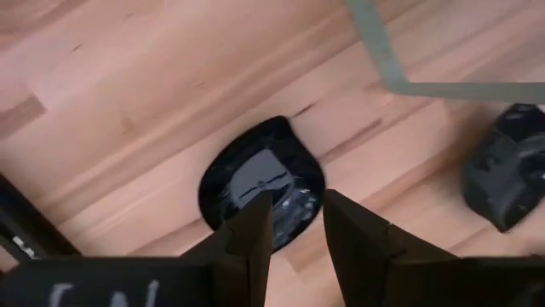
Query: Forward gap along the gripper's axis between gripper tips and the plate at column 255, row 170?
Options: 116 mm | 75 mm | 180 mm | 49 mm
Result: 75 mm
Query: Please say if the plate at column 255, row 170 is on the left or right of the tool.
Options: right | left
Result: left
